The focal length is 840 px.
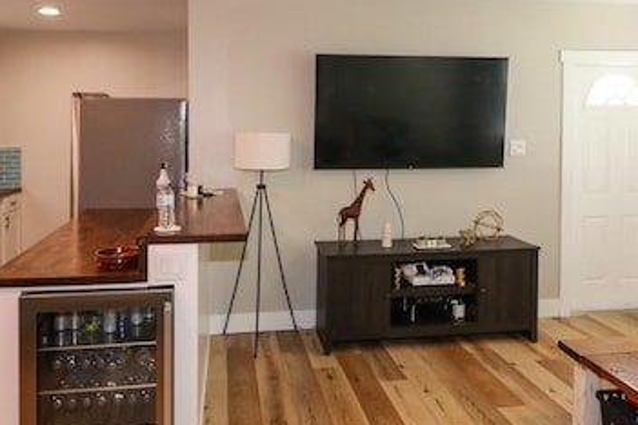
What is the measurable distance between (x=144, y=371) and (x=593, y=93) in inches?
172

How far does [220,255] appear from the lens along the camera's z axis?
6.03m

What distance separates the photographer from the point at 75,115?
304 inches

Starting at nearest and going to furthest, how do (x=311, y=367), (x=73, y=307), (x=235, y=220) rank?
(x=73, y=307)
(x=235, y=220)
(x=311, y=367)

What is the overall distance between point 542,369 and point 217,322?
2319 millimetres

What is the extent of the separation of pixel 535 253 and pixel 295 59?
2152 millimetres

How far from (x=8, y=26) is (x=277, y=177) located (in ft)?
10.6

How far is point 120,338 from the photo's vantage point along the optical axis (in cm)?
336

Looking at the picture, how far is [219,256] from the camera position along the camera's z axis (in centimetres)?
603

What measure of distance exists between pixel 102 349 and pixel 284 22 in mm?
3226

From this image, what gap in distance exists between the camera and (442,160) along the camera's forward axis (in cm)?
603

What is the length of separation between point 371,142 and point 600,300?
2293 mm

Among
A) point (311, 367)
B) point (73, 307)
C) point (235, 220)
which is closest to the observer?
point (73, 307)

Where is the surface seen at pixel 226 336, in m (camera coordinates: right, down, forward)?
(-0.65, 0.88, 5.97)

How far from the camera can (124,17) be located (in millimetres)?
7009

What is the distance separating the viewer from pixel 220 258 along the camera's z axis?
604 cm

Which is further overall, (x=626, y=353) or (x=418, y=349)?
(x=418, y=349)

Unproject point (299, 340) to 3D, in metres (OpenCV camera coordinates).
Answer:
(-0.14, 0.89, 5.82)

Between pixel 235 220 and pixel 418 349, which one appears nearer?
pixel 235 220

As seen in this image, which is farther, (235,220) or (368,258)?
(368,258)

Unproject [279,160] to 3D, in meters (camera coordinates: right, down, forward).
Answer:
(-0.25, -0.33, 5.40)

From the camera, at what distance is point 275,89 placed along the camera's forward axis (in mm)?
5963

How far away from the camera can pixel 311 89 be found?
599 cm
